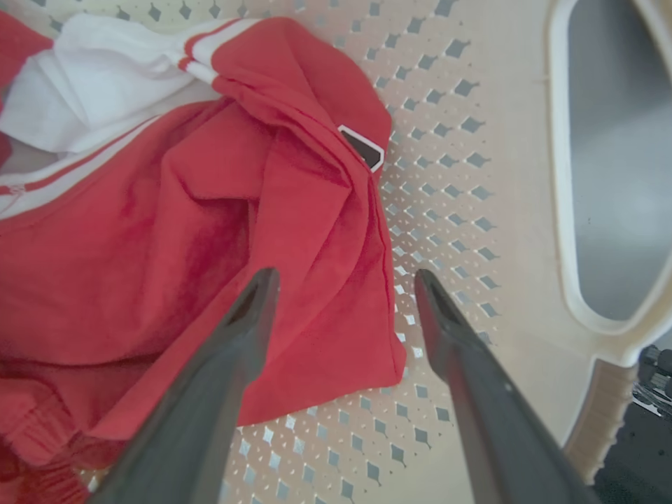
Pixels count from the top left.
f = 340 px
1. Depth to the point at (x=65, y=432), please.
124 mm
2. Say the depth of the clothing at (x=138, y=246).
156 mm
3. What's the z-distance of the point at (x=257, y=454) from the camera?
162 mm
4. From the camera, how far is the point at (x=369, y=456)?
150 mm
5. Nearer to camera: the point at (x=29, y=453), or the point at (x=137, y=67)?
the point at (x=29, y=453)
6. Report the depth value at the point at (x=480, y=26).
119 mm
